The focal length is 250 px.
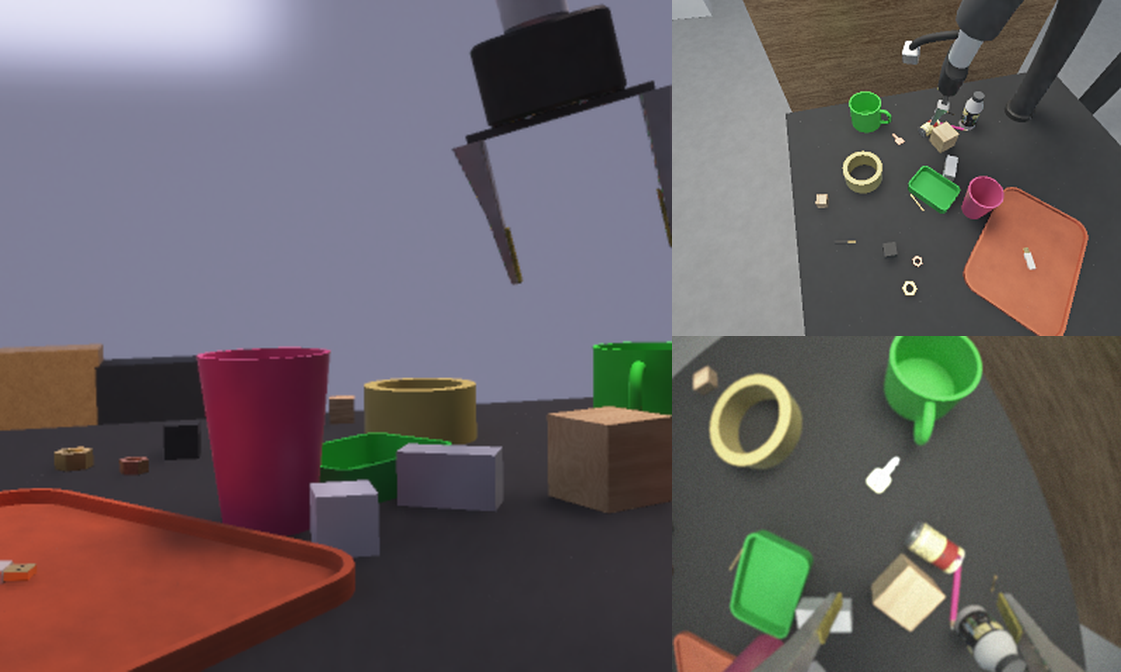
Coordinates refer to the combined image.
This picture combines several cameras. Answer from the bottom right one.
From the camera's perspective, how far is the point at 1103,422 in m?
0.268

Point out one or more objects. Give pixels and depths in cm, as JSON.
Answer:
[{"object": "mug", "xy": [929, 371], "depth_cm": 27.7}, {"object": "battery", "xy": [933, 548], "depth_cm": 25.9}, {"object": "tray", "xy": [770, 582], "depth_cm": 26.9}, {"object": "bottle", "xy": [988, 642], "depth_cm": 22.1}, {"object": "key", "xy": [881, 476], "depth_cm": 27.8}, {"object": "cube", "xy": [905, 593], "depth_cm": 23.8}]

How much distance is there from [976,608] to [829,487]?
239 millimetres

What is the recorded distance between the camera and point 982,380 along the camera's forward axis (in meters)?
0.290

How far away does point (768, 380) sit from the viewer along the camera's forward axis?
0.704ft

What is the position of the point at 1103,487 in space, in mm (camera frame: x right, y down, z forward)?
(357, -33, 325)

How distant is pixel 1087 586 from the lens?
47.2 cm

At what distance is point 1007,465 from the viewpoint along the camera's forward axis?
0.300 m

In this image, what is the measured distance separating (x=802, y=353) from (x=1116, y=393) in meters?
0.419

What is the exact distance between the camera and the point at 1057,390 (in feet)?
1.055

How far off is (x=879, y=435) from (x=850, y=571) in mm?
161

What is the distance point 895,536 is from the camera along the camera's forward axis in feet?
0.943

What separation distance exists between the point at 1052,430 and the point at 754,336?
51.3cm

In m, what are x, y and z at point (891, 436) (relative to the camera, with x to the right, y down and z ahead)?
(-0.006, -0.078, 0.281)

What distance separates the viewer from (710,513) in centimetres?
25.8
